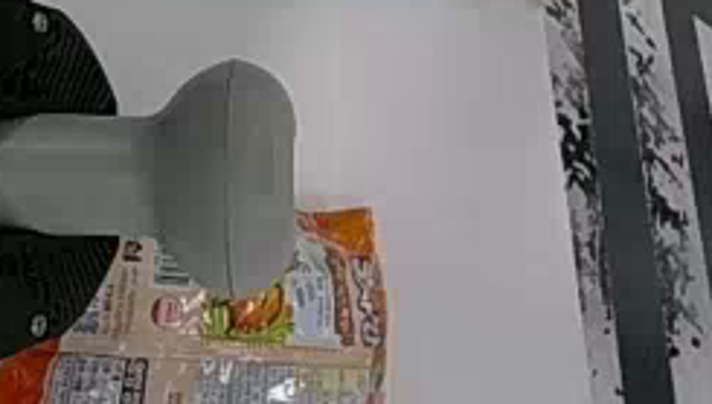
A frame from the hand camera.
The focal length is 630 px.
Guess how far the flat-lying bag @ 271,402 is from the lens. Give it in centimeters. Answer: About 31 cm.
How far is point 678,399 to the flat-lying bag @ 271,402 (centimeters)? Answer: About 232 cm.
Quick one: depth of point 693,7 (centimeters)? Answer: About 317 cm.
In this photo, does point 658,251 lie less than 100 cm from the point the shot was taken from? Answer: No.
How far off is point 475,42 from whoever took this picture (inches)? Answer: About 24 in.
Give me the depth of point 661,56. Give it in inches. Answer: About 110 in.
